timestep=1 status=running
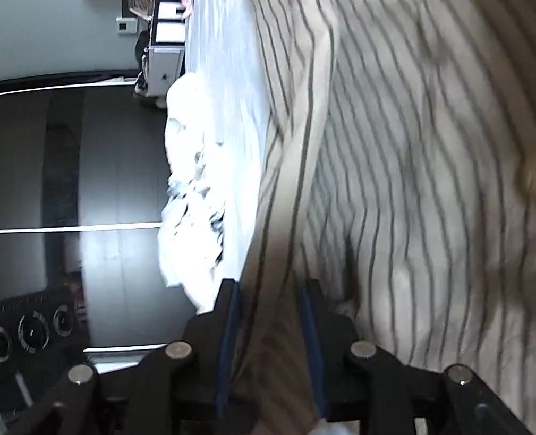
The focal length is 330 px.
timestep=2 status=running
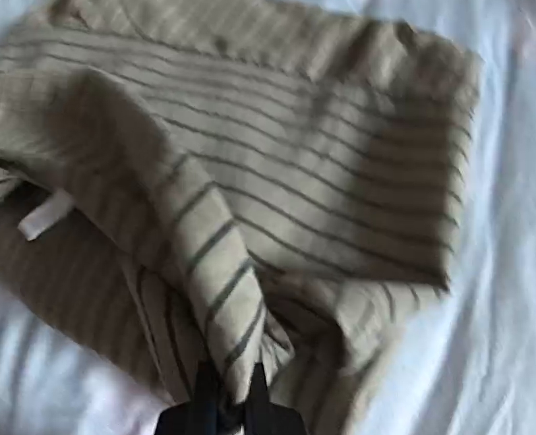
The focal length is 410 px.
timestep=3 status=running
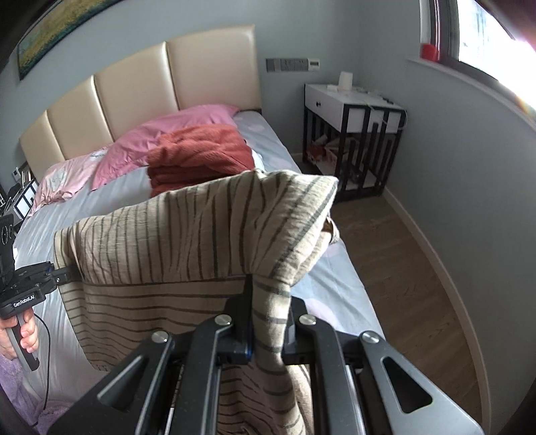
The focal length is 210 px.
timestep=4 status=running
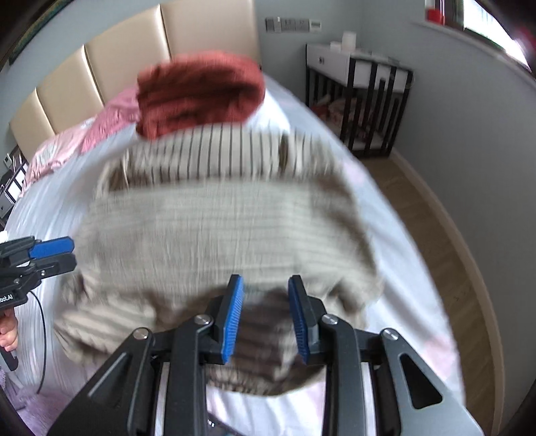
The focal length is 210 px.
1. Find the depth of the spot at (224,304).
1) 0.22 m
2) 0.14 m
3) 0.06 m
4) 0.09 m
4) 0.09 m
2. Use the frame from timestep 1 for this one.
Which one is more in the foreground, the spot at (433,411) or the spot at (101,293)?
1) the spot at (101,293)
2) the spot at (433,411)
2) the spot at (433,411)
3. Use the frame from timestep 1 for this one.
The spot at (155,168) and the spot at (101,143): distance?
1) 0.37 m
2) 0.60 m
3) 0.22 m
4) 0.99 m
1) 0.37 m
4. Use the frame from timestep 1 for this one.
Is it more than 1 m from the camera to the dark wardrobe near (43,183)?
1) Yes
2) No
1) Yes
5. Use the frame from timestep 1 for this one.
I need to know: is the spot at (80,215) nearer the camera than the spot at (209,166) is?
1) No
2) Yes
1) No
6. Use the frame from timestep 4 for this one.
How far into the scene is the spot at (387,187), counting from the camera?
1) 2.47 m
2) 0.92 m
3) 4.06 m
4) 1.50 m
2) 0.92 m
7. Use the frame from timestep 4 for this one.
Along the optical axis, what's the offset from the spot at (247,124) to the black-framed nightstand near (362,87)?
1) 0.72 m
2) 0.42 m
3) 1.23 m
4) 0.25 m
2) 0.42 m
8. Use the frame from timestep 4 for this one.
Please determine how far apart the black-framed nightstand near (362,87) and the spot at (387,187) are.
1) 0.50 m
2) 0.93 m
1) 0.50 m
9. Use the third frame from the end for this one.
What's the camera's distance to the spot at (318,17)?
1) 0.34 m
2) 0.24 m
2) 0.24 m
